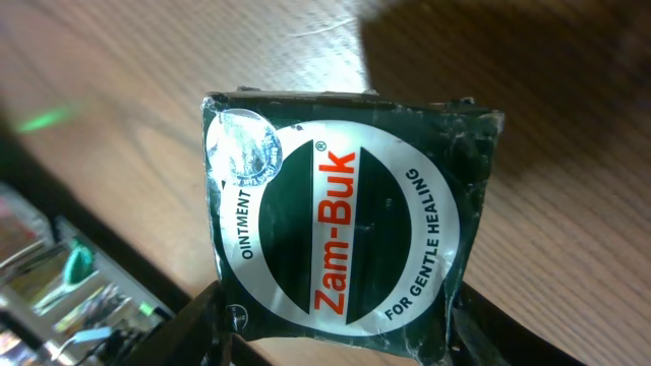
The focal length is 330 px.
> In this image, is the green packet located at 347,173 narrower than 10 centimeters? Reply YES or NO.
YES
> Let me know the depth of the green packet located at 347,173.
Around 2.6 inches
